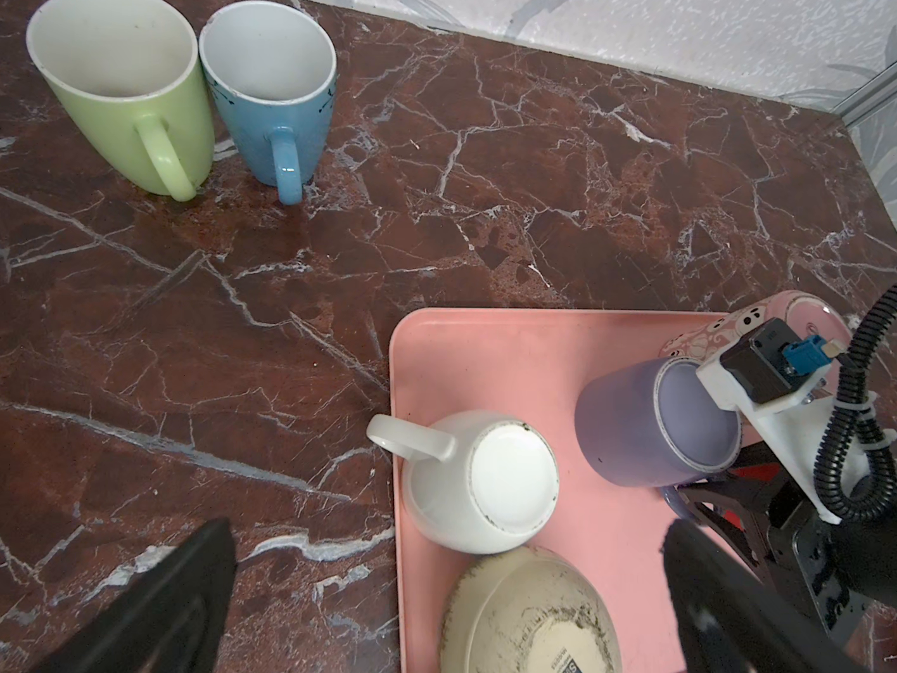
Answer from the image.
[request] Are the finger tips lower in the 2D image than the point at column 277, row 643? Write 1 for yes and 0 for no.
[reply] 0
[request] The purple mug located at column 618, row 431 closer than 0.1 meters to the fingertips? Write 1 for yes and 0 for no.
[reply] 0
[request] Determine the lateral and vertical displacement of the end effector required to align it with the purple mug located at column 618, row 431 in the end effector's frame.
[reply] right: 0.121 meters and down: 0.132 meters
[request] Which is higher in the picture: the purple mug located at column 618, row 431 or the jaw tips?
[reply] the purple mug located at column 618, row 431
